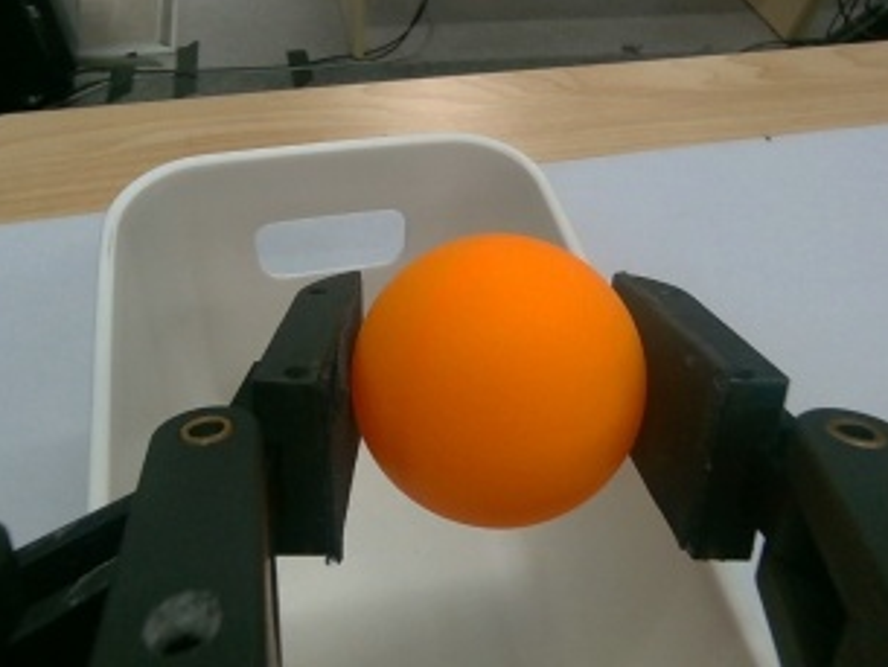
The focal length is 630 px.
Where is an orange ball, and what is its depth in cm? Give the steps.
Location: (496, 377)
Edge pixels: (353, 381), (644, 381)
Apparent size = 644 - 353 = 291 px
True size ≈ 4.0 cm
Depth = focal length × true size / apparent size = 630 × 4.0 / 291 = 8.7 cm
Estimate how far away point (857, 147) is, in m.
0.32
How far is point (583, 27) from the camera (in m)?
1.65
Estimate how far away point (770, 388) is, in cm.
7.2
